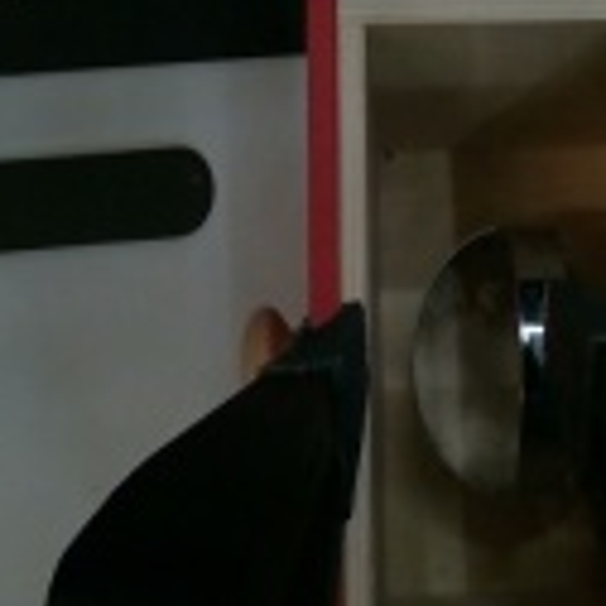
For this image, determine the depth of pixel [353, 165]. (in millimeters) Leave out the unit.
142
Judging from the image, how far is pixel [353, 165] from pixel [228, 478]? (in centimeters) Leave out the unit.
6.7
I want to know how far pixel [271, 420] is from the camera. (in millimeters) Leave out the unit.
99
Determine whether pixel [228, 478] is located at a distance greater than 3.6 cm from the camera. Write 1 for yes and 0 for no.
1
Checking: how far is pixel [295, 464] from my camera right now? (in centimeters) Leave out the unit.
9.1
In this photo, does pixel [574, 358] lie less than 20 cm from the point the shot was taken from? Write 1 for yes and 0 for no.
1
